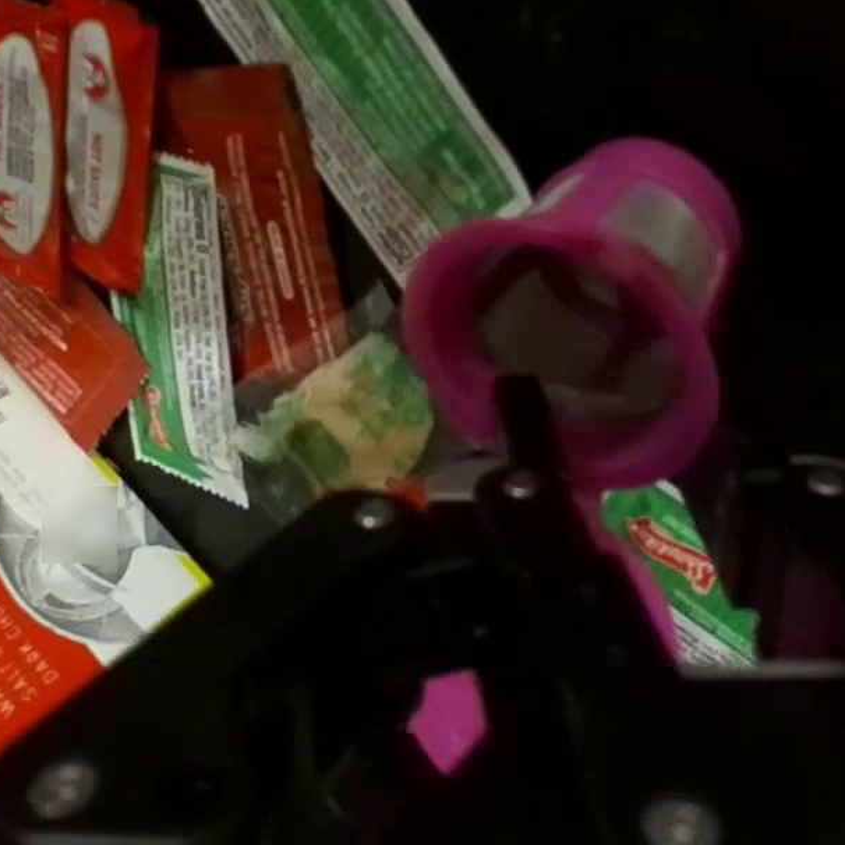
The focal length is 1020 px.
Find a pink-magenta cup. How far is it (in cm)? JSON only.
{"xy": [568, 292], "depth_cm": 17.4}
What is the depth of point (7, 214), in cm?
27.1
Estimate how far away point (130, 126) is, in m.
0.24
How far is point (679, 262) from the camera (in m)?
0.16
